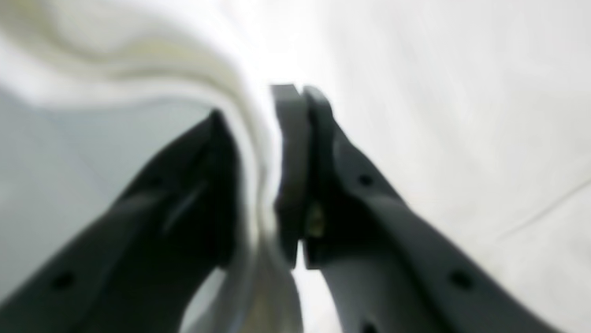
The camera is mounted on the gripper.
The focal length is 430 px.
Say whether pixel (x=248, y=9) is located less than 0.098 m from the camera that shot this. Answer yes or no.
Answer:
No
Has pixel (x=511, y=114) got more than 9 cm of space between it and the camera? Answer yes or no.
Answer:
Yes
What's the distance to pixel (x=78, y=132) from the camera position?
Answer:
Roughly 16.1 cm
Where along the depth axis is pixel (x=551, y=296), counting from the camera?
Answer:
Roughly 19.6 cm
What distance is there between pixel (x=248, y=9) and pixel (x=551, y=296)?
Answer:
Roughly 17.9 cm
